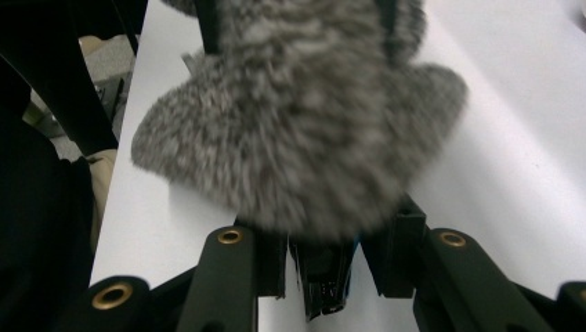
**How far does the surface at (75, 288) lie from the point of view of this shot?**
About 212 mm

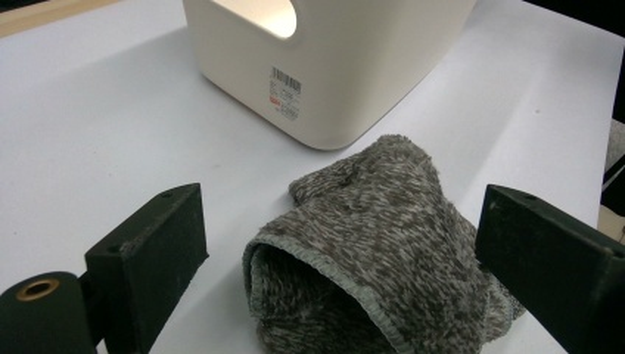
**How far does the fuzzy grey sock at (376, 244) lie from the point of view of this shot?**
About 121 mm

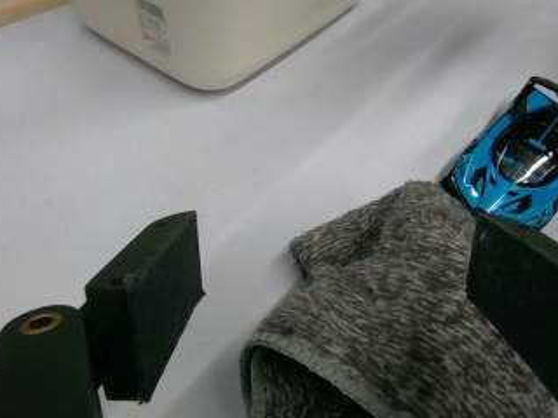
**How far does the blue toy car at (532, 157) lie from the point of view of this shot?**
About 242 mm

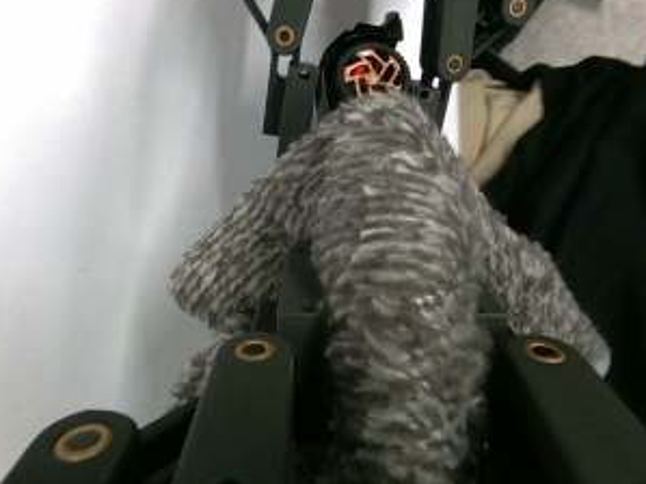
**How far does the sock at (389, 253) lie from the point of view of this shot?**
About 70 mm

